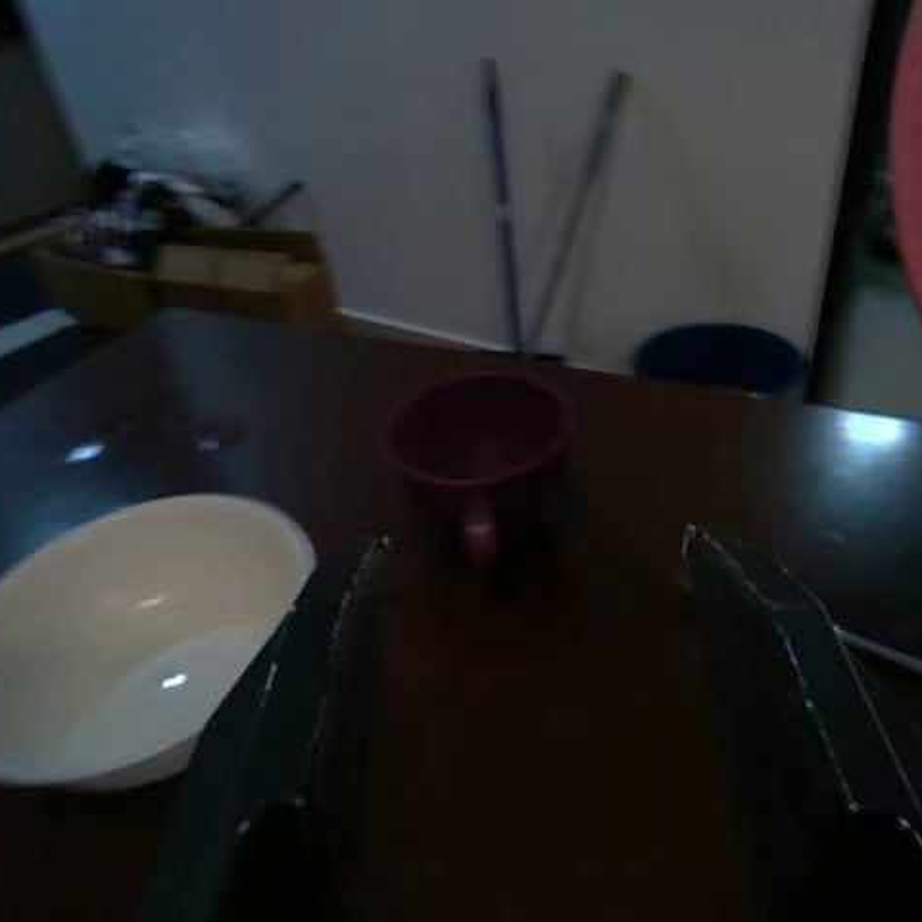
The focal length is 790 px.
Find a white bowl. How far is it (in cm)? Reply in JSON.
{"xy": [83, 673], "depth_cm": 35.7}
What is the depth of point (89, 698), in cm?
35.2
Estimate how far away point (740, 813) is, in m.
0.084
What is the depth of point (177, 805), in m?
0.067
